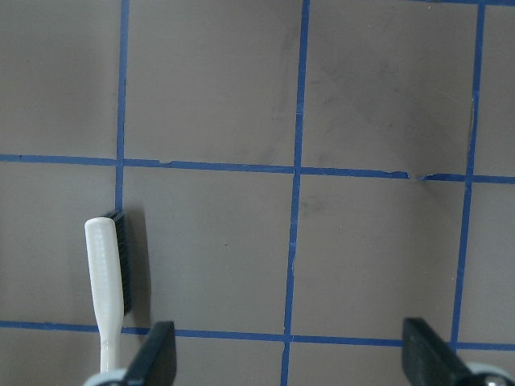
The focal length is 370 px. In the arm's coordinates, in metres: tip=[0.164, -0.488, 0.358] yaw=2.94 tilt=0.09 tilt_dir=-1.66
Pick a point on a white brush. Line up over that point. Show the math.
White brush: pixel (100, 228)
Where the gripper would land: (271, 232)
Offset right in the image ≈ -0.212 m
Offset up in the image ≈ 0.016 m
Image right, in the arm's axes = (cos(yaw), sin(yaw)) = (cos(2.94), sin(2.94)) = (-0.980, 0.200)
Image up, in the arm's axes = (-sin(yaw), cos(yaw)) = (-0.200, -0.980)
Move = offset right * image right + offset up * image up = -0.212 * (-0.980, 0.200) + 0.016 * (-0.200, -0.980) = (0.205, -0.058) m
New position = tip + move = (0.164, -0.488) + (0.205, -0.058) = (0.369, -0.546) m
Distance to move = sqrt(0.205^2 + (-0.058)^2) = 0.213 m
Lined up already (within 0.02 m)? 0.213 >= 0.02, so no
